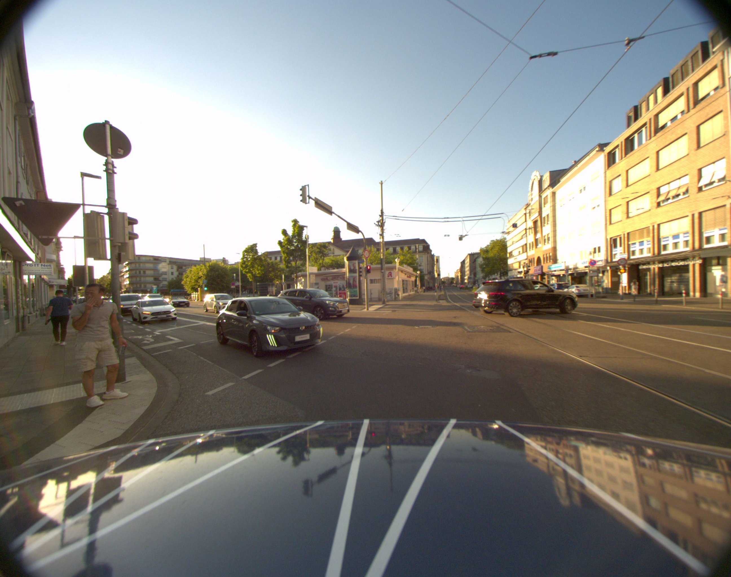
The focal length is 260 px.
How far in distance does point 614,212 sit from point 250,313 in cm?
3804

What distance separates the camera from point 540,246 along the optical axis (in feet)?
160

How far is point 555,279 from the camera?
43.6 meters

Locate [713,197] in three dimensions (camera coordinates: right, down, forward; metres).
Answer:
(23.74, -6.41, 17.57)

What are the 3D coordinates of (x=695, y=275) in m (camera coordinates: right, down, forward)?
(24.31, -1.21, 19.01)

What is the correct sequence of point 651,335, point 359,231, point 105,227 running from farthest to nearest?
point 359,231 → point 651,335 → point 105,227

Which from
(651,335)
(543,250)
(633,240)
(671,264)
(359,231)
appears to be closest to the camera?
(651,335)

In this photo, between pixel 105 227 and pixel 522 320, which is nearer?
pixel 105 227

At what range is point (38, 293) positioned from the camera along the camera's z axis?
19.0 m

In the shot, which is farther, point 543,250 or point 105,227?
point 543,250

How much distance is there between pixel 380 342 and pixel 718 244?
1017 inches

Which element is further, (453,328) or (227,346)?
(453,328)

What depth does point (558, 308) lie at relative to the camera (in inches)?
453

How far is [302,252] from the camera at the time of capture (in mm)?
24061

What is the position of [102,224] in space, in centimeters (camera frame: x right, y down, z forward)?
(-466, -117, 453)

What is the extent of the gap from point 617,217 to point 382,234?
86.0 feet

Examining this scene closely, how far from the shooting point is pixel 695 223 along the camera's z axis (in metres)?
18.9

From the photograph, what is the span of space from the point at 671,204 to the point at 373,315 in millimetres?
26169

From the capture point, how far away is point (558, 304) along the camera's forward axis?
1158 cm

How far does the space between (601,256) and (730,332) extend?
93.7 ft

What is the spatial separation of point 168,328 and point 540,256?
5650 cm

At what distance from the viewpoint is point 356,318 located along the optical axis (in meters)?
14.7

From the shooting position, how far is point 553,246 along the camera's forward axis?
4224 centimetres
